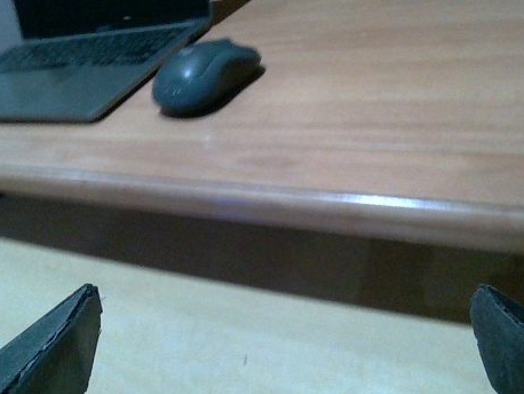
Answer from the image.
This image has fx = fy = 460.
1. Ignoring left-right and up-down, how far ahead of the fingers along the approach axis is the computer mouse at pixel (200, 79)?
244 mm along the approach axis.
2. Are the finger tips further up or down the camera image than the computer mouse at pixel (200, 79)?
The finger tips are further down in the camera image.
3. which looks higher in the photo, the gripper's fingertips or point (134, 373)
The gripper's fingertips are higher in the photo.
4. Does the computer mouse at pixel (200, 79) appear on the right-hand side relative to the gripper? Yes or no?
No
